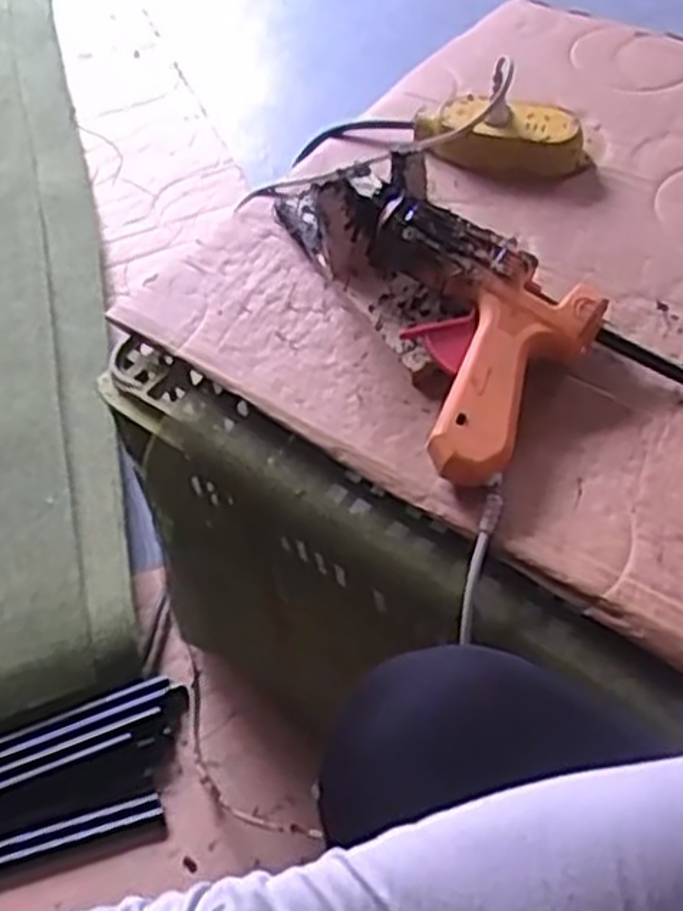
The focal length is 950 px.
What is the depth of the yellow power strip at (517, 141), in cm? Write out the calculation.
Opposite edges: (413, 128), (587, 152)
True span ≈ 14.1 cm
Span in pixels = √((587 − 413)² + (152 − 128)²) = 176 px
Distance from the camera = focal length × true span ÷ span in pixels = 950 × 14.1 ÷ 176 = 76.1 cm
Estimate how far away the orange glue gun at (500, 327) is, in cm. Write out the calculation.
Opposite edges: (377, 215), (594, 342)
True span ≈ 15.9 cm
Span in pixels = √((594 − 377)² + (342 − 215)²) = 251 px
Distance from the camera = focal length × true span ÷ span in pixels = 950 × 15.9 ÷ 251 = 60.2 cm
